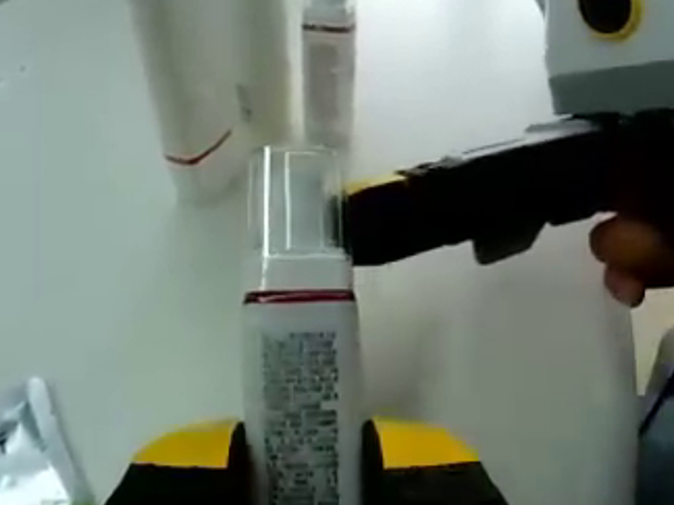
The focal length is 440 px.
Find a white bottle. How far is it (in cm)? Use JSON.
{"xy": [304, 412], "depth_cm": 9.6}
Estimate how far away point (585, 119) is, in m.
0.143
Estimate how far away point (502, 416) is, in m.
0.153
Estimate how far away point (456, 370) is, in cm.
17.0
